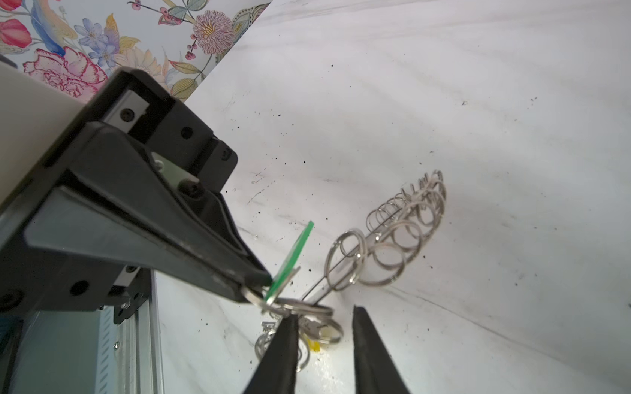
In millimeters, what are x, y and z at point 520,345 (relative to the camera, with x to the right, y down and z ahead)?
(126, 84, 156)

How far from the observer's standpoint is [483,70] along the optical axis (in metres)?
0.22

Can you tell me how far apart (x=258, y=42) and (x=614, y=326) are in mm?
566

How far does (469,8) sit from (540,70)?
0.11m

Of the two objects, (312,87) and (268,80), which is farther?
(268,80)

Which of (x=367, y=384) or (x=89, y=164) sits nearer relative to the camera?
(x=367, y=384)

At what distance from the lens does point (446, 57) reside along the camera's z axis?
0.25 m

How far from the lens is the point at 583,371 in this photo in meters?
0.14

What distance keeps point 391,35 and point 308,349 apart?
33.6 centimetres

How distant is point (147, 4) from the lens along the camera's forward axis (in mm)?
485

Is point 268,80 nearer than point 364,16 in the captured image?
No

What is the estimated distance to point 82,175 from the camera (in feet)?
0.30

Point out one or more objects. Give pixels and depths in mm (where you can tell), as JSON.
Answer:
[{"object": "green tag", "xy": [294, 255]}, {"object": "yellow tag", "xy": [314, 346], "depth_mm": 223}]

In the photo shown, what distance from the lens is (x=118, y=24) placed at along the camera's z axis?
0.48 metres

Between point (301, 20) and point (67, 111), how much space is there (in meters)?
0.42

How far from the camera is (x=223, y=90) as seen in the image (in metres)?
0.48

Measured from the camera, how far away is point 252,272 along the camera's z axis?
87 millimetres

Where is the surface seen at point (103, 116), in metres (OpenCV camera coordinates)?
(-0.095, -0.034, 0.114)
